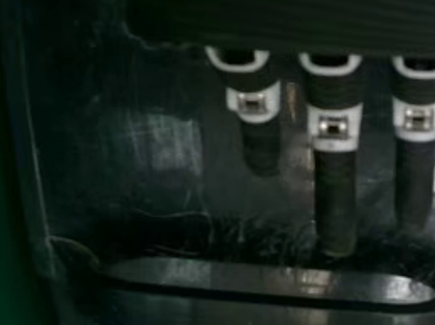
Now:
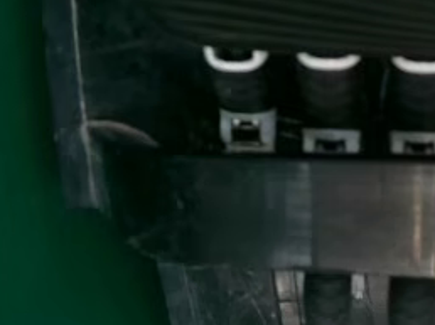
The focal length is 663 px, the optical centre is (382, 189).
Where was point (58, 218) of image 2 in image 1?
out of view
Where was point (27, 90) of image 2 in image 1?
out of view
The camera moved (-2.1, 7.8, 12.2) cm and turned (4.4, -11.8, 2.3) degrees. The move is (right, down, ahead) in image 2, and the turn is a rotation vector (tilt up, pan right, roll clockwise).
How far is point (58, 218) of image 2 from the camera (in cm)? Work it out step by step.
Same point in image 1: out of view, so can't triangulate
Depth: about 19.2 cm
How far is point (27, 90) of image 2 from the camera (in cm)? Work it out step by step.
Same point in image 1: out of view, so can't triangulate
Depth: about 17.5 cm
